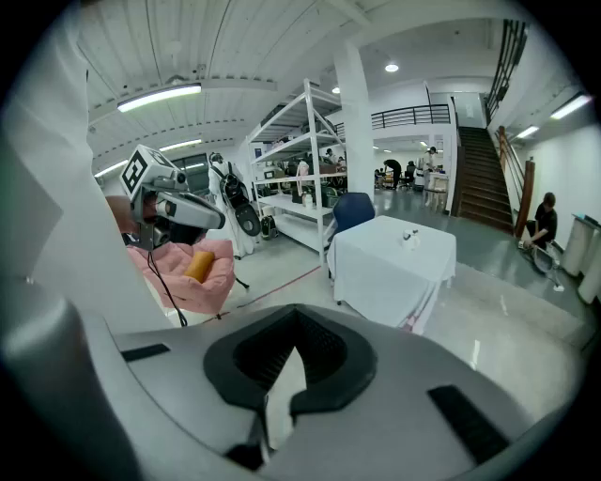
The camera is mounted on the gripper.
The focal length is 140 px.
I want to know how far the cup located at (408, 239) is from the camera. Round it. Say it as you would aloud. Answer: Sixty-one centimetres.
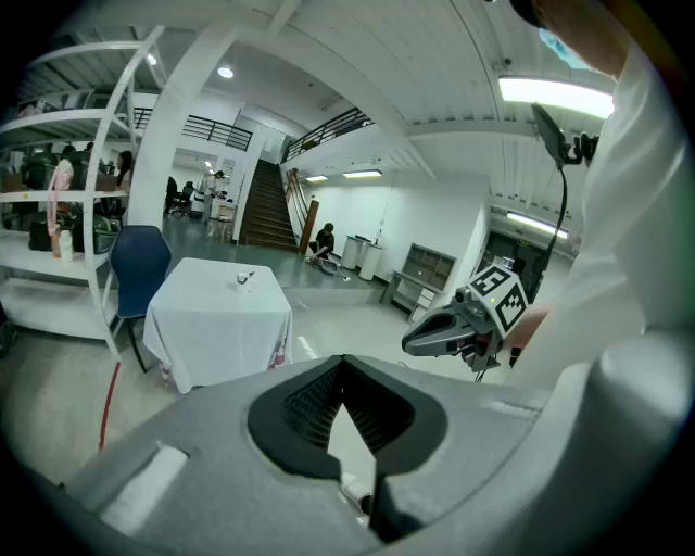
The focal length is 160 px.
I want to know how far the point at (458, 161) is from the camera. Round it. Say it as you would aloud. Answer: Two hundred nine centimetres.
